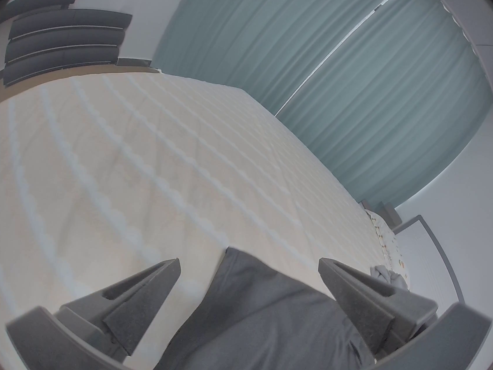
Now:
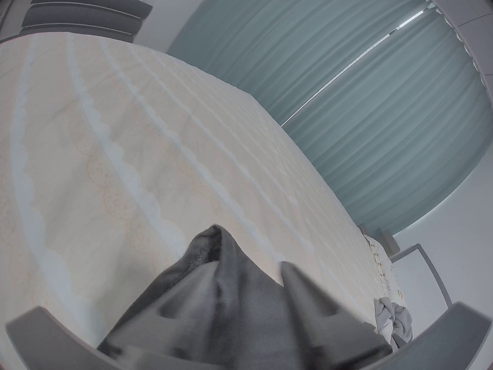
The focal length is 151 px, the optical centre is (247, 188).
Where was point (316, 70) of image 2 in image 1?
[303, 56]
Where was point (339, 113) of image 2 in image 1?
[331, 95]
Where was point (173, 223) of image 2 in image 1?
[206, 218]
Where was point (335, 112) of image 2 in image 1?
[326, 95]
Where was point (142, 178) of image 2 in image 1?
[183, 196]
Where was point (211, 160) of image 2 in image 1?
[219, 173]
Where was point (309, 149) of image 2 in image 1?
[305, 133]
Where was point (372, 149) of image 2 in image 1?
[366, 126]
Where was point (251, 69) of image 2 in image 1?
[240, 61]
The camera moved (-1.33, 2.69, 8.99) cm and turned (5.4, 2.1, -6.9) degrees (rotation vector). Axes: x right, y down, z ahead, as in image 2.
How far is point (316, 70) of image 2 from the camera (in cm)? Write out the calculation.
Same point in image 1: (303, 56)
Lens distortion: too large to triangulate
Estimated depth: about 97.2 cm
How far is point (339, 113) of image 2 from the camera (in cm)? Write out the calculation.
Same point in image 1: (331, 95)
Lens distortion: too large to triangulate
Estimated depth: about 104.8 cm
